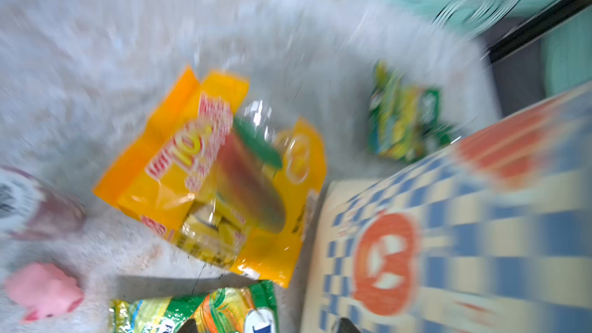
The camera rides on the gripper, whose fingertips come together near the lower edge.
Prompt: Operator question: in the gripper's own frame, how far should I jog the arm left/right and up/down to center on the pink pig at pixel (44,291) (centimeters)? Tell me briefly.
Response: Shift 15.6 centimeters left and 3.7 centimeters down.

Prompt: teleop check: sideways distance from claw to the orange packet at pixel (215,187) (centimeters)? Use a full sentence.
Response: Measured sideways from the fingers, the position of the orange packet at pixel (215,187) is 3.7 centimeters left.

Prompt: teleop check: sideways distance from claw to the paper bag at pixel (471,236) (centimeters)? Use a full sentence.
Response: Measured sideways from the fingers, the position of the paper bag at pixel (471,236) is 7.5 centimeters right.

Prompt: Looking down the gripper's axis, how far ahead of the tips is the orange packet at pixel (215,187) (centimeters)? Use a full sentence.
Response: In the pointing direction, the distance still to close between the jaws and the orange packet at pixel (215,187) is 9.3 centimeters.

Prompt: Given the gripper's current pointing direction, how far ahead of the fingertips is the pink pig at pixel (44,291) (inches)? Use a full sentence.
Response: Projected onto the approach axis, the distance from the fingertips to the pink pig at pixel (44,291) comes to 2.1 inches.

